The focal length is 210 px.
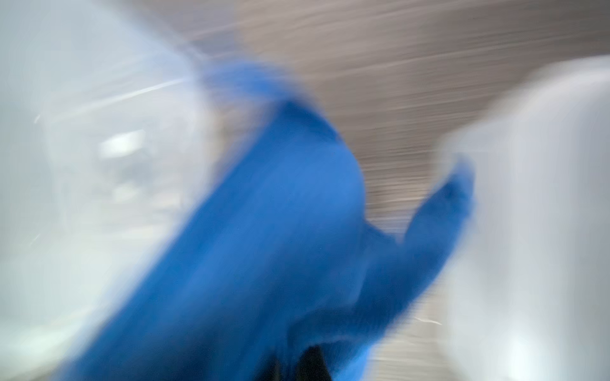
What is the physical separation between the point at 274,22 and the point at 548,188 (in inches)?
9.11

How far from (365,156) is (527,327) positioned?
0.527 feet

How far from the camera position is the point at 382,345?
171mm

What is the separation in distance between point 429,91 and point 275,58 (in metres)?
0.12

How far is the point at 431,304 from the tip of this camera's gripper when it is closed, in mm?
127

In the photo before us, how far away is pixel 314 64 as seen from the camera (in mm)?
172

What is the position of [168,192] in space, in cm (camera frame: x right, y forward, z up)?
(-12.0, 20.2, 0.0)

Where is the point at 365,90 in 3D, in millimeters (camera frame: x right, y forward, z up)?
(54, 166, 74)

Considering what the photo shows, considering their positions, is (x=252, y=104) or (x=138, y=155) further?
(x=138, y=155)

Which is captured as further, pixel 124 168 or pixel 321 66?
pixel 124 168

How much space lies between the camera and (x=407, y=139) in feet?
0.53

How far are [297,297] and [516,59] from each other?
0.698 feet

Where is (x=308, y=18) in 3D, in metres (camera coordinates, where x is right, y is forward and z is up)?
(0.010, 0.171, 0.130)

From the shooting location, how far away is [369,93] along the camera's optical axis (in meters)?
0.17

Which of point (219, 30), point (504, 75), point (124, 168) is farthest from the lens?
point (124, 168)

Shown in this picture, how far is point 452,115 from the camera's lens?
0.15 metres

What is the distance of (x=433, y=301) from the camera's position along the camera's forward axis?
6.41 inches

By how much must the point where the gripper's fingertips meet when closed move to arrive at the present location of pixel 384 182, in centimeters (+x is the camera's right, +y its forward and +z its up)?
(6.9, 7.1, 5.8)

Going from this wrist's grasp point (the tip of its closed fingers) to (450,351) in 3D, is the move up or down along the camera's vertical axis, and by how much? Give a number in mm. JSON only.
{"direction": "down", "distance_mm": 63}

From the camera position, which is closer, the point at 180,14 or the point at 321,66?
the point at 321,66

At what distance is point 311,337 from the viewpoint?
7.3 centimetres

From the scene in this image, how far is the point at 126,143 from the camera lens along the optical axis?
0.21 meters

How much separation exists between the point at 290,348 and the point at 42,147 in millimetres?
324

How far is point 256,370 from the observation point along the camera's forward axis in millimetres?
61

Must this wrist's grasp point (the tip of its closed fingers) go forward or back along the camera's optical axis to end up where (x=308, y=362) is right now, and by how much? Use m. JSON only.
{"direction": "back", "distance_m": 0.033}

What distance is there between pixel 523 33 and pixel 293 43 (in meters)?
0.16

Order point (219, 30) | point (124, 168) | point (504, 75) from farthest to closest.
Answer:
point (124, 168) > point (219, 30) > point (504, 75)
